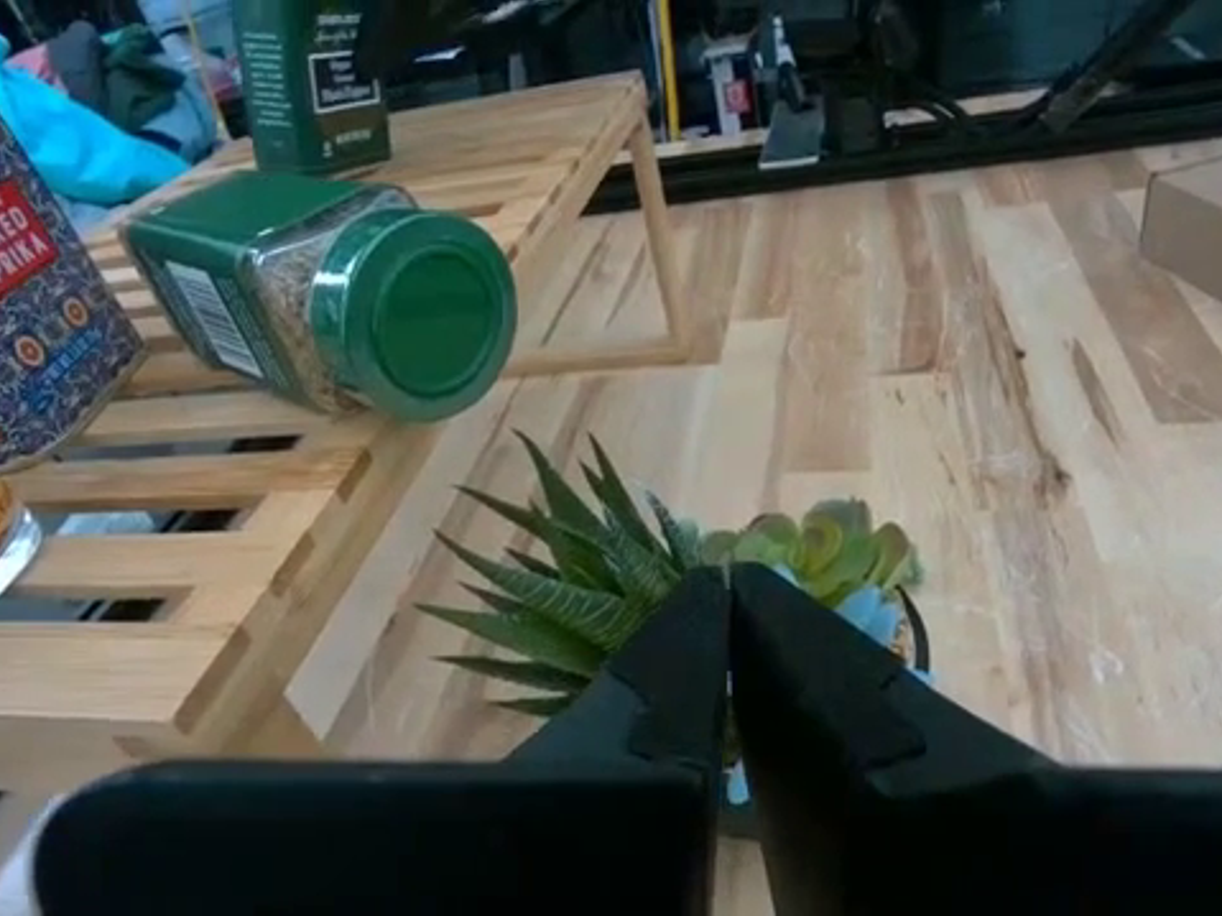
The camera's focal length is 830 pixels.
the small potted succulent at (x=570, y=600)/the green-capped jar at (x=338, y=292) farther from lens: The small potted succulent.
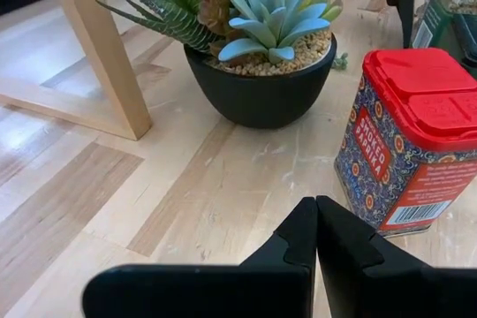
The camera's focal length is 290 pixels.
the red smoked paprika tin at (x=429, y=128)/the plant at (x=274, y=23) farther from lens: The plant.
